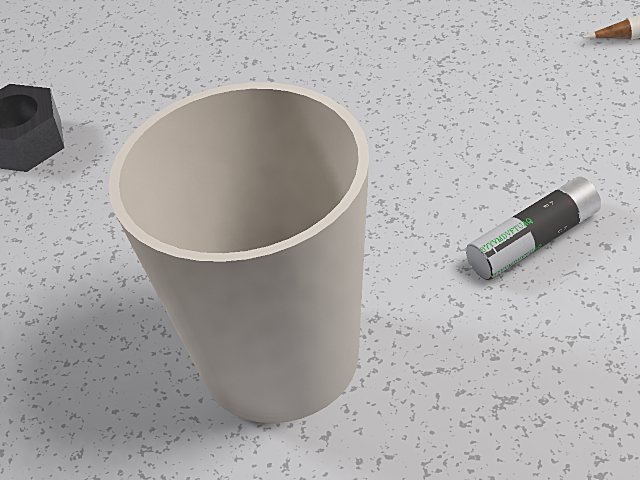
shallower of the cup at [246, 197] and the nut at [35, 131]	cup
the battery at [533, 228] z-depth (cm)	43.5
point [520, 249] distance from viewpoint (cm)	43.3
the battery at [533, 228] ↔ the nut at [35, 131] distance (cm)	19.8
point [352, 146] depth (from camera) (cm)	37.1
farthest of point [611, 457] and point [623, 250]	point [623, 250]
